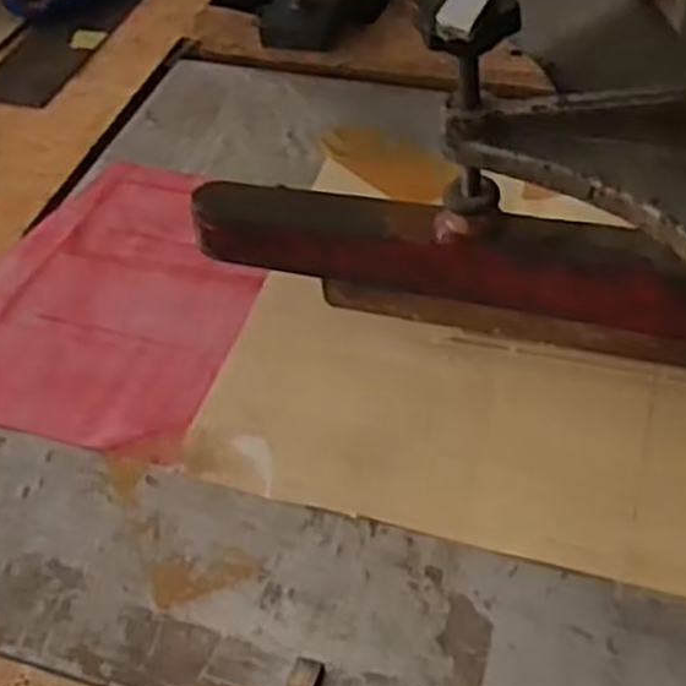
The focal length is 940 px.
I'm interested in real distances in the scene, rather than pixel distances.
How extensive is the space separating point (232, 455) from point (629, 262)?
19.0 centimetres

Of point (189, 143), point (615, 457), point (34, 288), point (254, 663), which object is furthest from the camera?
point (189, 143)

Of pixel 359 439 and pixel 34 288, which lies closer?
pixel 359 439

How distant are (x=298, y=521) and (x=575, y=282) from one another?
0.152 m

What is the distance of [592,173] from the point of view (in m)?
0.328

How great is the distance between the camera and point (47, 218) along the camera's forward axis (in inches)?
21.56

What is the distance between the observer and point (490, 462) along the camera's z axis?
408 mm

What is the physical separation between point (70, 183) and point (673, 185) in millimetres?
375

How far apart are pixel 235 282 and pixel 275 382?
2.96 inches

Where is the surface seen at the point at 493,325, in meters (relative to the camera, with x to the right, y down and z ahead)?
(0.068, -0.008, 0.423)

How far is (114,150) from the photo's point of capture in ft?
1.912

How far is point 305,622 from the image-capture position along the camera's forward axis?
36.7cm

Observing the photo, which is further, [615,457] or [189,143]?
[189,143]

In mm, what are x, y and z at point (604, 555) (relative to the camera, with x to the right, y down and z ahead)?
(104, 85, 374)

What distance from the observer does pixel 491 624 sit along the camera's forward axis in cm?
36.0

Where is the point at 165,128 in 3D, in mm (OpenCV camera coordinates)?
(-112, -136, 597)

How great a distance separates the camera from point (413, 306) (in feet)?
1.419

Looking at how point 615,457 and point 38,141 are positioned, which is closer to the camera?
point 615,457

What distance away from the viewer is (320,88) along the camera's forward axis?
2.006 feet

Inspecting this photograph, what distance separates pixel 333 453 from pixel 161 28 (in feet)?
1.322

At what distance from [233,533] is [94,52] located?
1.367ft

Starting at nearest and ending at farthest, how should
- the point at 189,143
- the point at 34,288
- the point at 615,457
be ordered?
the point at 615,457 < the point at 34,288 < the point at 189,143

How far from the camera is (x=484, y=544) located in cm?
38.2
